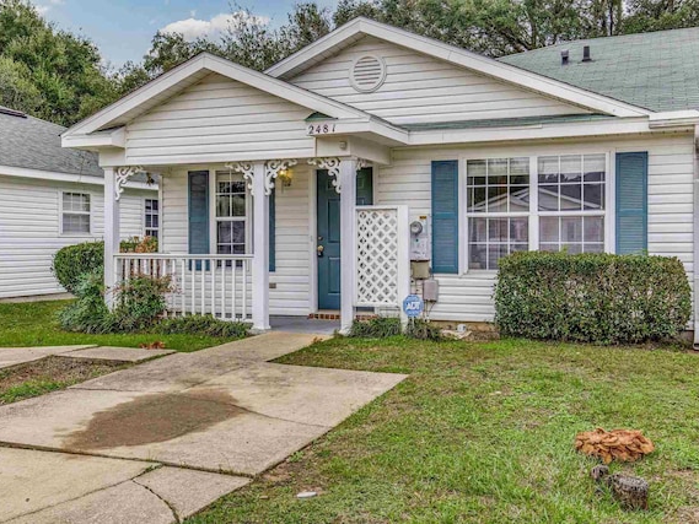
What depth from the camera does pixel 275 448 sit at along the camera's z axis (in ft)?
12.6

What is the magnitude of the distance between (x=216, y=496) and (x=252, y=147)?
5742 mm

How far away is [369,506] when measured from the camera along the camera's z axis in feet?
9.75

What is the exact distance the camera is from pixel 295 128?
26.1 feet

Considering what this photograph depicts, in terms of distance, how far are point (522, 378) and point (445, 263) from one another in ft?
10.5

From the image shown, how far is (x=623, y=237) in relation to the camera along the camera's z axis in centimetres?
771

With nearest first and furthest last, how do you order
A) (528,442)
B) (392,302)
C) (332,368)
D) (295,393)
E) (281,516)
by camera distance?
(281,516) → (528,442) → (295,393) → (332,368) → (392,302)

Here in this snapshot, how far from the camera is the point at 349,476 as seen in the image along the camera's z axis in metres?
3.34

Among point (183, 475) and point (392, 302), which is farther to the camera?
point (392, 302)

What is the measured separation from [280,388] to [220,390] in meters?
0.50

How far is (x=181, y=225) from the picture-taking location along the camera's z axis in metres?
10.3

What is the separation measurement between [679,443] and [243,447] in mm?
2620

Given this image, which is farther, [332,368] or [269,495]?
[332,368]

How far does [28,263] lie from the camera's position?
1360cm

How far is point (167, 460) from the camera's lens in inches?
143

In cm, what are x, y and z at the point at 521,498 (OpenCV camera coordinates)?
(83, 114, 301)

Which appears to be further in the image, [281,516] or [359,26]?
[359,26]

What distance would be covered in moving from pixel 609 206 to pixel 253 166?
15.1 feet

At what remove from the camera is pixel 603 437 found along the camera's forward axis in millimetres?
3608

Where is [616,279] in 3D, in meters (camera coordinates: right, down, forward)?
(3.05, 0.20, 7.11)

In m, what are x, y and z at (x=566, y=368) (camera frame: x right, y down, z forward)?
(2.07, 1.02, 5.93)

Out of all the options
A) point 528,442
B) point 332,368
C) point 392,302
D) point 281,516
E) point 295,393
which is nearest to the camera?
point 281,516

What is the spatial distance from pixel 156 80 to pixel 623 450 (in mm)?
7201
